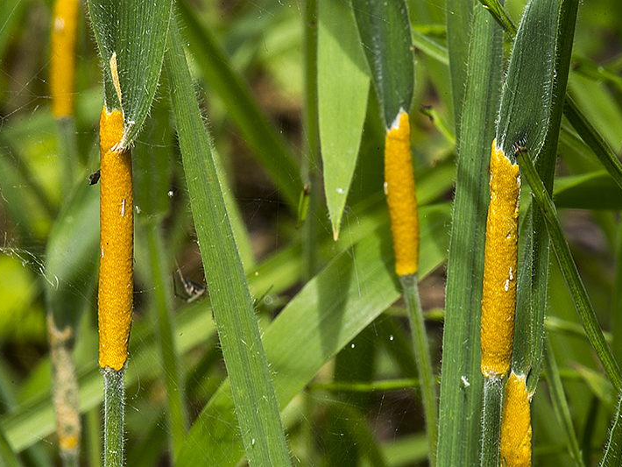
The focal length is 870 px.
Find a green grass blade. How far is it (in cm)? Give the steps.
Position in the image: (226, 279)
Edges: (170, 37), (268, 464)
Size in the image = sqrt((268 - 170)**2 + (464 - 37)**2) = 438 px
Real size ~ 5.3 cm
Distance from the camera = focal length * real size / size in the image = 870 * 5.3 / 438 = 10.5 cm
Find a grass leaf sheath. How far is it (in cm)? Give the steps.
Position in the image: (114, 243)
Edges: (114, 111), (116, 369)
Size in the image = sqrt((116 - 114)**2 + (369 - 111)**2) = 258 px
Real size ~ 3.0 cm
Distance from the camera = focal length * real size / size in the image = 870 * 3.0 / 258 = 10.1 cm
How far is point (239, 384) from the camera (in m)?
0.107
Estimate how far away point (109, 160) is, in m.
0.099
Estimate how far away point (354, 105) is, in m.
0.143
